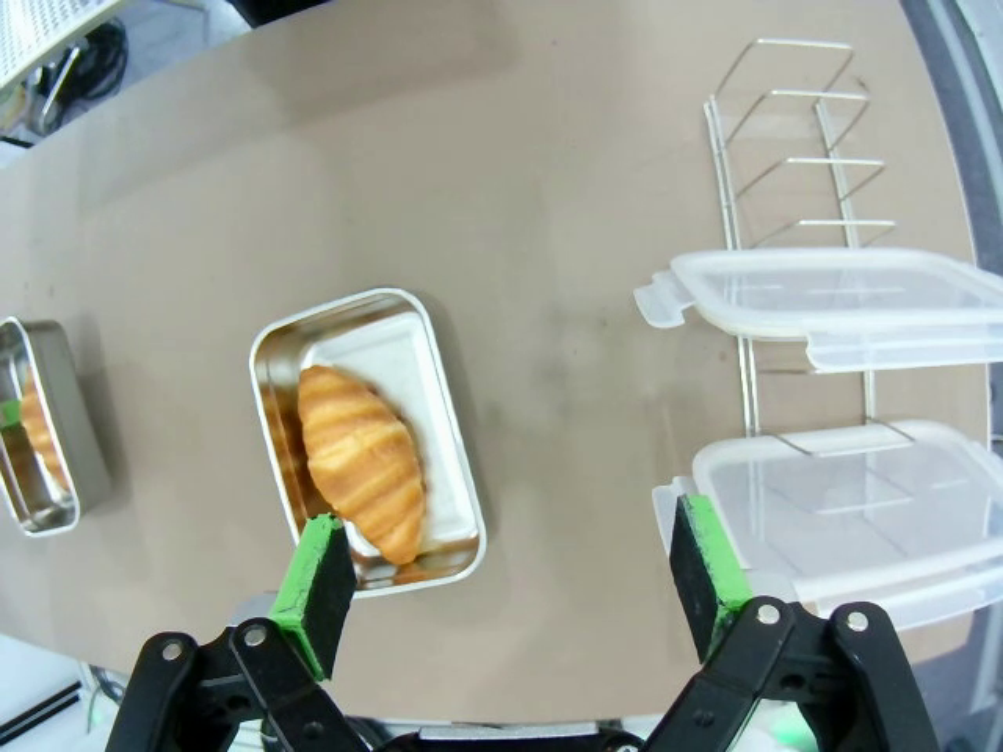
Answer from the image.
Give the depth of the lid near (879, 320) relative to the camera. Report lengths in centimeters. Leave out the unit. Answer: 19.4
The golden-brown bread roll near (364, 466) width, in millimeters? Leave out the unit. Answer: 71
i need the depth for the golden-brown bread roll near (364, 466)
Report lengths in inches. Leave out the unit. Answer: 13.6
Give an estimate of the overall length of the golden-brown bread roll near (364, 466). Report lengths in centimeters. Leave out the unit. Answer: 11.7
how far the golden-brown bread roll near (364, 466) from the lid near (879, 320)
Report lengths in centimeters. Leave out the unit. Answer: 29.3
